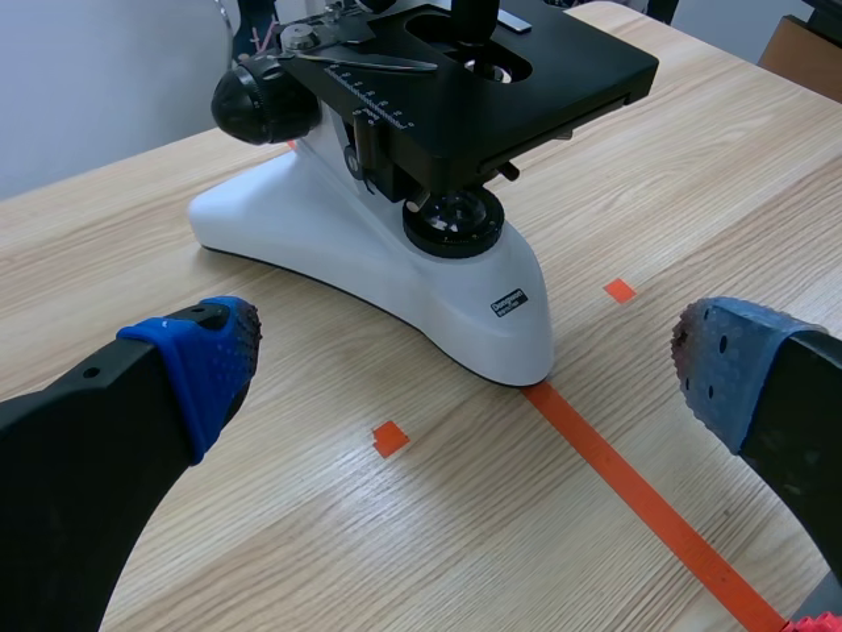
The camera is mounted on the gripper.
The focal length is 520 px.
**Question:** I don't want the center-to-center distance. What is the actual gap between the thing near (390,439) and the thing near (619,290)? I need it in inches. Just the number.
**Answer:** 7.7

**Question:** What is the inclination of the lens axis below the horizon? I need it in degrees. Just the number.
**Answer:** 51

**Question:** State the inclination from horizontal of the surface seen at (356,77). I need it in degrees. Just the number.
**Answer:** 5

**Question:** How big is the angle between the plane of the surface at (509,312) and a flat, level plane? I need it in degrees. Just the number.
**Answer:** 22

